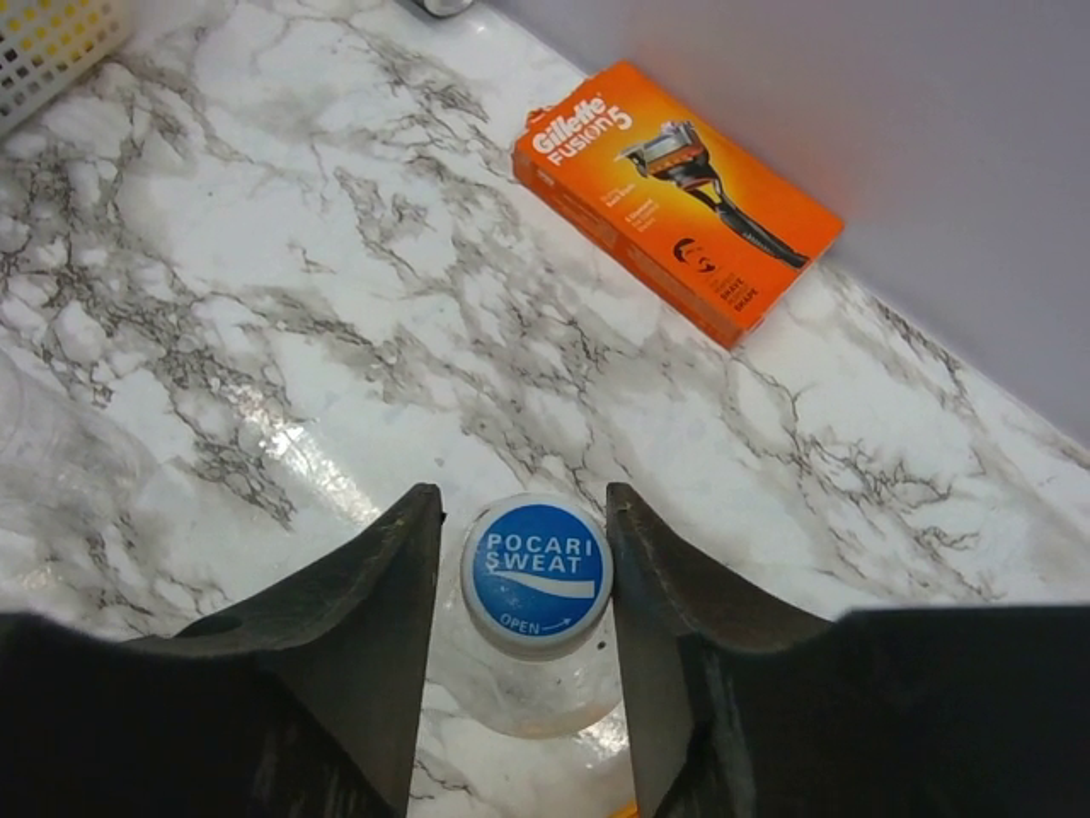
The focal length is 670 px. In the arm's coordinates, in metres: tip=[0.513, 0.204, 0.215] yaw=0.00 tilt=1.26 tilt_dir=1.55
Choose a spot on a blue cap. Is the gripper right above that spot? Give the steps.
Blue cap: pixel (535, 561)
Spot straight below the gripper: (522, 501)
Offset right in the picture ≈ 0.003 m
Offset up in the picture ≈ -0.015 m
Picture right, in the arm's axes = (cos(yaw), sin(yaw)) = (cos(0.00), sin(0.00)) = (1.000, 0.000)
Picture up, in the arm's axes = (-sin(yaw), cos(yaw)) = (0.000, 1.000)
Move = offset right * picture right + offset up * picture up = 0.003 * (1.000, 0.000) + (-0.015) * (0.000, 1.000) = (0.003, -0.015) m
New position = tip + move = (0.513, 0.204) + (0.003, -0.015) = (0.516, 0.189) m
Distance to move = sqrt(0.003^2 + (-0.015)^2) = 0.015 m
Lined up (within 0.02 m)? 0.015 < 0.02, so yes
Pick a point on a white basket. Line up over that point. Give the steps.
White basket: pixel (51, 38)
Spot straight below the gripper: (522, 501)
Offset right in the picture ≈ -0.268 m
Offset up in the picture ≈ 0.308 m
Picture right, in the arm's axes = (cos(yaw), sin(yaw)) = (cos(0.00), sin(0.00)) = (1.000, 0.000)
Picture up, in the arm's axes = (-sin(yaw), cos(yaw)) = (0.000, 1.000)
Move = offset right * picture right + offset up * picture up = -0.268 * (1.000, 0.000) + 0.308 * (0.000, 1.000) = (-0.268, 0.308) m
New position = tip + move = (0.513, 0.204) + (-0.268, 0.308) = (0.245, 0.512) m
Distance to move = sqrt((-0.268)^2 + 0.308^2) = 0.408 m
Lined up already (within 0.02 m)? 0.408 >= 0.02, so no
